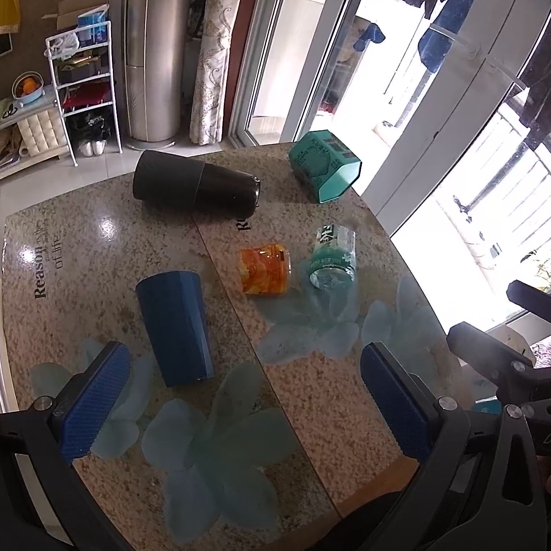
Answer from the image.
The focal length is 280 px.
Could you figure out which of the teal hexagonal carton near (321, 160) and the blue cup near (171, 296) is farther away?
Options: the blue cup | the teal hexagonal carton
the teal hexagonal carton
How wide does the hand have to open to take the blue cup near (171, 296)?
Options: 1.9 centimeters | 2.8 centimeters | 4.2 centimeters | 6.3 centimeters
6.3 centimeters
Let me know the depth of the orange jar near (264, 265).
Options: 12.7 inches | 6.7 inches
12.7 inches
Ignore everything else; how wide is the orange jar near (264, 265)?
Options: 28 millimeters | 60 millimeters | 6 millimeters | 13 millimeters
60 millimeters
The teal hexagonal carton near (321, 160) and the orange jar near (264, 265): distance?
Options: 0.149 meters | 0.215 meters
0.215 meters
